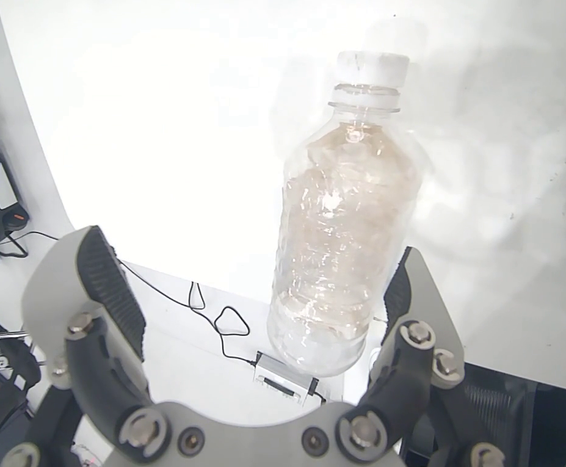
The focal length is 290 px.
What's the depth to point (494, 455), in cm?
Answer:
About 6.7 cm from the camera.
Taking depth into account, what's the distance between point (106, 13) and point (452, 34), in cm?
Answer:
Close to 22.1 cm.
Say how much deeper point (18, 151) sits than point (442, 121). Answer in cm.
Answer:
Depth difference is 114.8 cm.
